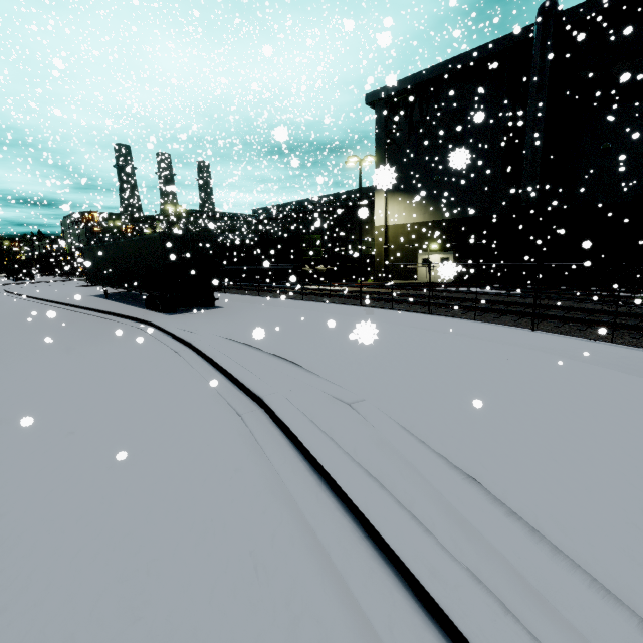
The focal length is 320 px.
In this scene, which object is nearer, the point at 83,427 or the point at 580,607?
the point at 580,607

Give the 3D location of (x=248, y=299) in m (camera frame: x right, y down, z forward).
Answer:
(-4.72, -1.40, 20.83)

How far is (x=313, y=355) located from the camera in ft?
26.1

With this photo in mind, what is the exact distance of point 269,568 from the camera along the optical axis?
2.80 metres

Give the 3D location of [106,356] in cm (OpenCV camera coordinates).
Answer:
(-633, 102, 948)

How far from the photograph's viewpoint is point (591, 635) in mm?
1984

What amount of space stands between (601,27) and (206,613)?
97.1 ft

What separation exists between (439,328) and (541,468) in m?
7.85

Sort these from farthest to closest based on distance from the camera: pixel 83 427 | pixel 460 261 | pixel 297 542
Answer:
pixel 460 261 > pixel 83 427 > pixel 297 542

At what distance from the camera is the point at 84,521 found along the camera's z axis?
337cm

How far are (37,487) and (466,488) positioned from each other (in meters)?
4.98

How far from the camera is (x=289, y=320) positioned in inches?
487

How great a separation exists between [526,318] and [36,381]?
47.9ft

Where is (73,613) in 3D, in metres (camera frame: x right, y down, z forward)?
(-1.92, 2.26, 2.49)

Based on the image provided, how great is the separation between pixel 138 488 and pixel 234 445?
1256 millimetres

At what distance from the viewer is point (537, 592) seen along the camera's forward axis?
228cm

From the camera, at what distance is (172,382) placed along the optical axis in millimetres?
7211

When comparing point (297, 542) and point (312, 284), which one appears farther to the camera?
point (312, 284)

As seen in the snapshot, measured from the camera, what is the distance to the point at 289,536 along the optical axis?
3119mm

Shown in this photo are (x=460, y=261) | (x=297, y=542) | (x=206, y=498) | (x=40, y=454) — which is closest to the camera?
(x=297, y=542)

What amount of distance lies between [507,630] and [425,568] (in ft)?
1.90

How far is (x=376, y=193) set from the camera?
93.8 feet

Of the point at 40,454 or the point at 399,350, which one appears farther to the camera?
the point at 399,350
